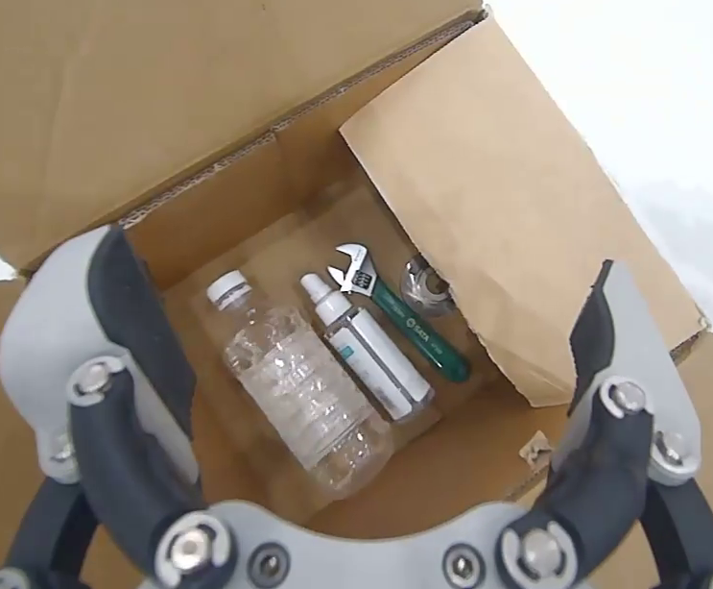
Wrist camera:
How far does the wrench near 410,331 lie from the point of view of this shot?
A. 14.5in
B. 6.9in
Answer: A
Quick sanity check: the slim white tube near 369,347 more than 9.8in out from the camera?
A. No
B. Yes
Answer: B
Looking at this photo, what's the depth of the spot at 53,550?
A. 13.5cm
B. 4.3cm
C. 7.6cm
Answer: C
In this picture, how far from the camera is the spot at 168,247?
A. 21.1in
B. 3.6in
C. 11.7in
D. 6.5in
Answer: C
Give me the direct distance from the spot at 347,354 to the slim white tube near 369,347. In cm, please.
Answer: 1.8cm
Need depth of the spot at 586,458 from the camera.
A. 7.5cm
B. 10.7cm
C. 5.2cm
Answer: A
